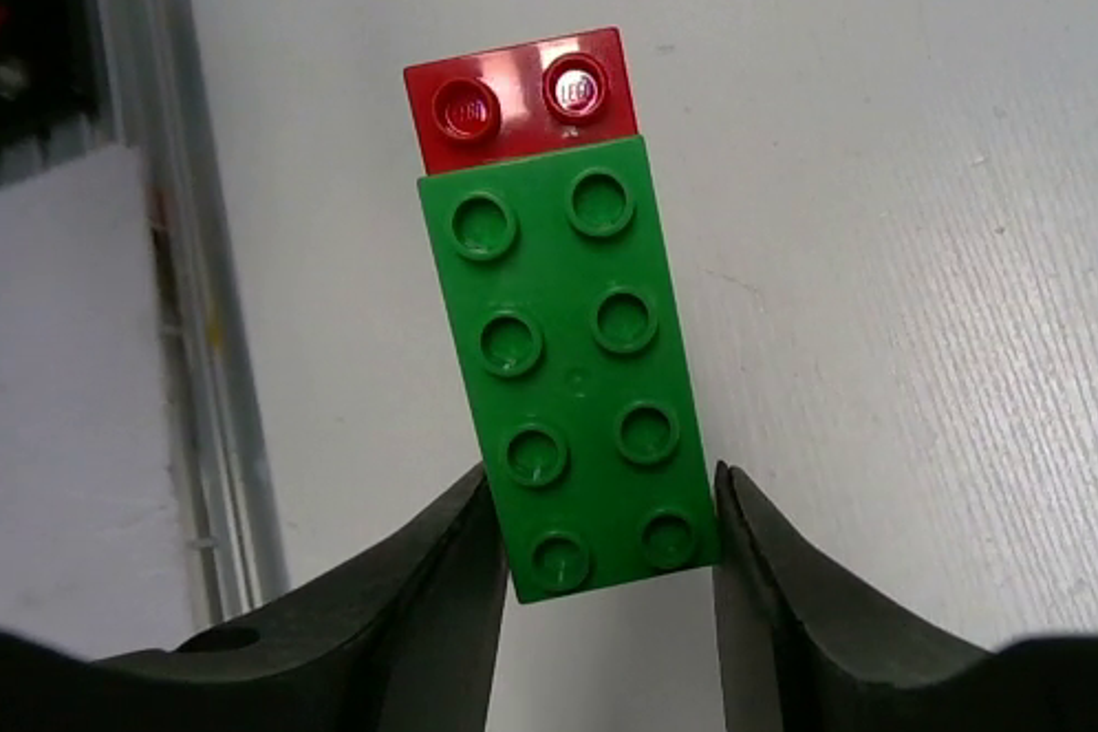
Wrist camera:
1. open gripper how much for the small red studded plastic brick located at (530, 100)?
1.5 cm
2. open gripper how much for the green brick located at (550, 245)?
3.1 cm
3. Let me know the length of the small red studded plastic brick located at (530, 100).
3.0 cm
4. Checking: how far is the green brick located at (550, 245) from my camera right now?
11.8 cm
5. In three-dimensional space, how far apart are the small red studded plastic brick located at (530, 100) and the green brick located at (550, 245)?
2.2 cm
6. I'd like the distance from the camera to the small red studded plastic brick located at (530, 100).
12.1 cm
